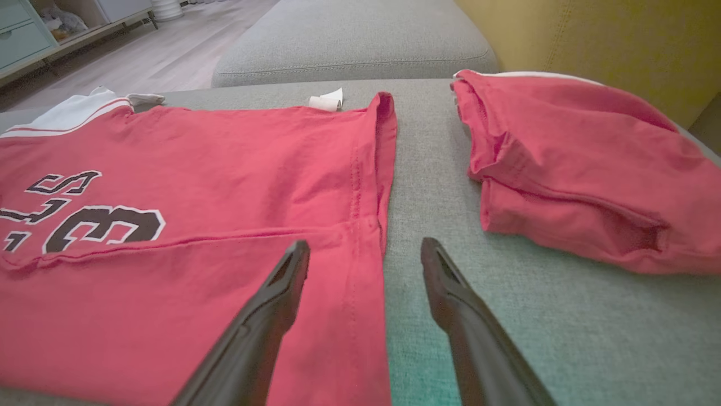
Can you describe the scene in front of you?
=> I'm looking at a grey fabric surface with red clothing on it, with one piece laid out on the left and a folded bundle on the right. My two dark gripper fingers are open in the foreground. Behind them are a grey cushion, a yellow upholstered piece and a light wood-look floor with part of a cabinet.
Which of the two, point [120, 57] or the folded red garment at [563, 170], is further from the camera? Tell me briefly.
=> Point [120, 57].
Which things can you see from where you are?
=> I can see red clothing, a grey fabric surface, a grey cushion, yellow upholstery, part of a cabinet, the floor and my gripper fingers.
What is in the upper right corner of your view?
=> It's a yellow upholstered surface, like part of a sofa.
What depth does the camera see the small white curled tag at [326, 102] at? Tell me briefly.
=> I'd say 0.255 m.
